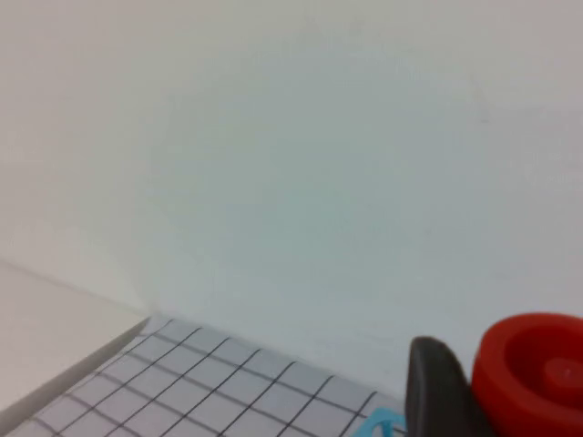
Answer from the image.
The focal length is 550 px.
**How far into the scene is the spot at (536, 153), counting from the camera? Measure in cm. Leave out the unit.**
35.8

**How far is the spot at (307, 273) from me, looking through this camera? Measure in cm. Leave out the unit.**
53.4

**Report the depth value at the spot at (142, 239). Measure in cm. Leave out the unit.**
68.5

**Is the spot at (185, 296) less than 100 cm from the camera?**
yes

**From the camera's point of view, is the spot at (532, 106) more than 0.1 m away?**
yes

